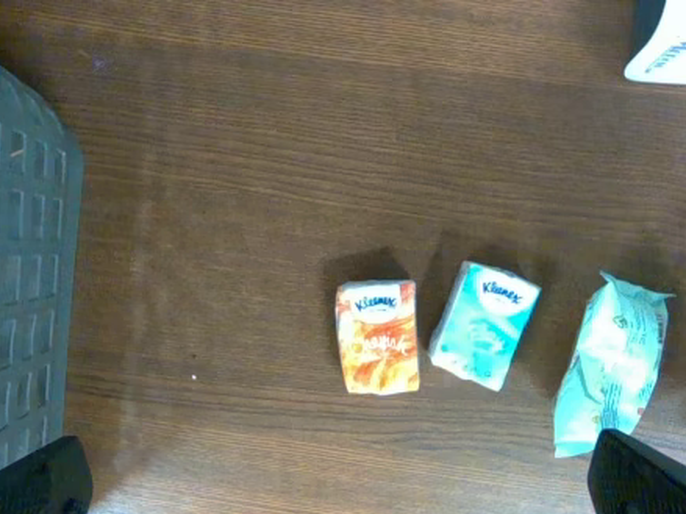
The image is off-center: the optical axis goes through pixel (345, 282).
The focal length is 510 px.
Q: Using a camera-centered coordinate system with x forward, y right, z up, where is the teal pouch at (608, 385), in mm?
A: 324, 170, -66
